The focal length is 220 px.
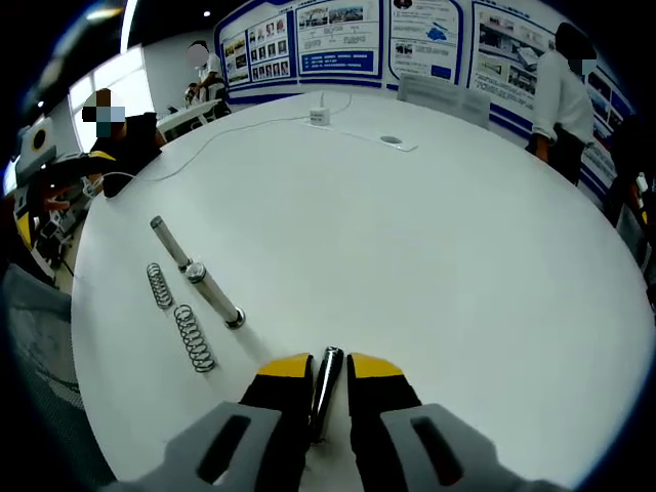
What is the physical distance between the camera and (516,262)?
162 millimetres

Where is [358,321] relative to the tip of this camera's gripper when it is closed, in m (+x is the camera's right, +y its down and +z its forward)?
(0.014, -0.017, 0.011)

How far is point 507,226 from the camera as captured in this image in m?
0.199

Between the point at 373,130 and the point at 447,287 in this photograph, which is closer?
the point at 447,287

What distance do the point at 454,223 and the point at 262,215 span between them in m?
0.199

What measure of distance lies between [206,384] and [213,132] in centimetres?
63.0

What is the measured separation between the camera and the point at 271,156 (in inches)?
12.27

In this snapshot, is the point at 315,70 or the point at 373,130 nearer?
the point at 373,130

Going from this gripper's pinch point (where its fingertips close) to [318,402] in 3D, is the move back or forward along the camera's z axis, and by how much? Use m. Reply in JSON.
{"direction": "back", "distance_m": 0.029}

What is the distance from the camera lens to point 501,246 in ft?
0.582

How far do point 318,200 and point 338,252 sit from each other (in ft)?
0.251

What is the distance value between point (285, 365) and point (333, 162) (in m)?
0.267

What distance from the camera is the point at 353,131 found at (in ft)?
1.249

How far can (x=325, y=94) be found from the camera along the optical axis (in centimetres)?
79.0

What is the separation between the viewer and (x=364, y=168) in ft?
0.892

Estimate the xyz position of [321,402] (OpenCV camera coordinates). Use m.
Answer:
(-0.005, 0.079, 0.096)

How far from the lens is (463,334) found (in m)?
0.124

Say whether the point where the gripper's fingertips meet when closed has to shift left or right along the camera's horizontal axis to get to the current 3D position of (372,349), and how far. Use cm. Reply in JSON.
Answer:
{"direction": "right", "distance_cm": 2.2}

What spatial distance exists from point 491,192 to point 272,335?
33.2 cm

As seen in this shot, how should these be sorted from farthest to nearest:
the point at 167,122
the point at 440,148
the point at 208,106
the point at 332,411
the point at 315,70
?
the point at 315,70 → the point at 208,106 → the point at 167,122 → the point at 440,148 → the point at 332,411

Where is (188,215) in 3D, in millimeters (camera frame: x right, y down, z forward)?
(-176, -47, 221)

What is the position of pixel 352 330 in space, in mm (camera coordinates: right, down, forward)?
(13, 50, 133)

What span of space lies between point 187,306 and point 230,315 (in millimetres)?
54

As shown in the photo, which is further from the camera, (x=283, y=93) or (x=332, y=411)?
(x=283, y=93)

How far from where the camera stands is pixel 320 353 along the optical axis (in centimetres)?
12.3

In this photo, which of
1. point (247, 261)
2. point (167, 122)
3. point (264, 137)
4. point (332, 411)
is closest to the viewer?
point (332, 411)

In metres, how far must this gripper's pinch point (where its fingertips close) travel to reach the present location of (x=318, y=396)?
0.033
